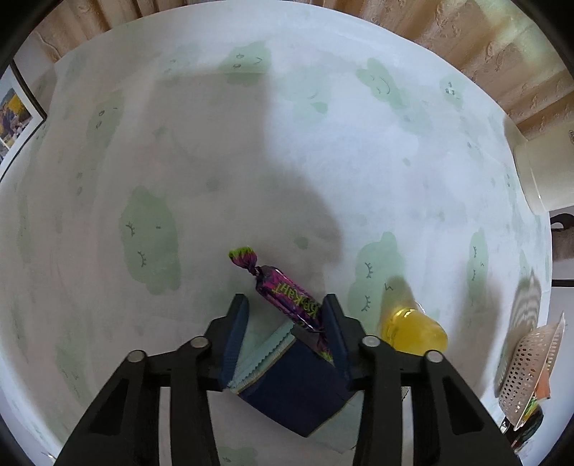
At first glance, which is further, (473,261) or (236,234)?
(473,261)

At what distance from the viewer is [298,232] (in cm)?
13.2

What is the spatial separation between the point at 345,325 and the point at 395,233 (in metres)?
0.083

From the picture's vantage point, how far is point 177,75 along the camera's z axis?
0.131 meters

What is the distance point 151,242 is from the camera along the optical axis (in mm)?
121

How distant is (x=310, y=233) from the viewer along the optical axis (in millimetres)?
133

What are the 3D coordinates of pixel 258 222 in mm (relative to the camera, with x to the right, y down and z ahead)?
(-16, -12, 130)

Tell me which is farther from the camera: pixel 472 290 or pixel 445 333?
pixel 472 290

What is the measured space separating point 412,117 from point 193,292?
22.6 centimetres

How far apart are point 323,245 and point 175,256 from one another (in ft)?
0.298

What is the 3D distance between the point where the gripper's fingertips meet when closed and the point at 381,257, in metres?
0.069

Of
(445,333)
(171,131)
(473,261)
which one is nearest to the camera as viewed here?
(445,333)

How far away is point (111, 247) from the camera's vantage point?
0.117 metres

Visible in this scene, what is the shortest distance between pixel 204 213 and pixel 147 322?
81mm

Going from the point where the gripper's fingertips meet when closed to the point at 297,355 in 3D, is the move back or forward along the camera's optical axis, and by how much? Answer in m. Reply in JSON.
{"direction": "back", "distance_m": 0.019}

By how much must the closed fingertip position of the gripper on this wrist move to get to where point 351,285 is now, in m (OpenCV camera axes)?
(0.042, -0.008, 0.003)

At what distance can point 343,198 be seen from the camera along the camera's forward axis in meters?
0.138

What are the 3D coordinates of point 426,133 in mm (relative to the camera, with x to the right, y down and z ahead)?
(128, -101, 154)

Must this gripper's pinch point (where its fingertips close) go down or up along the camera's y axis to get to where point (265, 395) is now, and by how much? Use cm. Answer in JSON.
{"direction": "down", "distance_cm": 5.4}

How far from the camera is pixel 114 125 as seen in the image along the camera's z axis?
122 mm

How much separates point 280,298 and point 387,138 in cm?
14.3

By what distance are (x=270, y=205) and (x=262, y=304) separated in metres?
0.059

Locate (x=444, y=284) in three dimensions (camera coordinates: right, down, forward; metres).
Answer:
(0.129, 0.033, 0.143)

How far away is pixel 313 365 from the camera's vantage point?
11.2 cm

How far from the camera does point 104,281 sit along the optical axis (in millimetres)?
114

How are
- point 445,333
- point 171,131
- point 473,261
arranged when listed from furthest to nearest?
point 473,261
point 171,131
point 445,333

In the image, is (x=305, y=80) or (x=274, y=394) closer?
(x=274, y=394)
